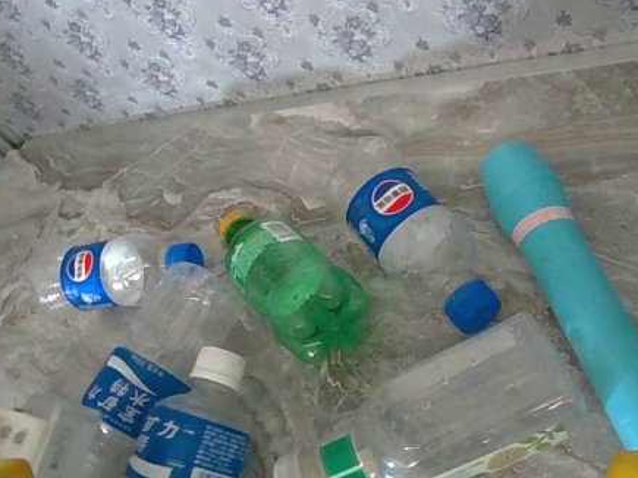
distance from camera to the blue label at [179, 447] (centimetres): 31
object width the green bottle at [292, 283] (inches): 2
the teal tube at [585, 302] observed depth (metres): 0.30
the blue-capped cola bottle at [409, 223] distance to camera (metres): 0.35
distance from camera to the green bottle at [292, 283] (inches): 14
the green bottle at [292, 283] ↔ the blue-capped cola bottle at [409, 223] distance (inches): 3
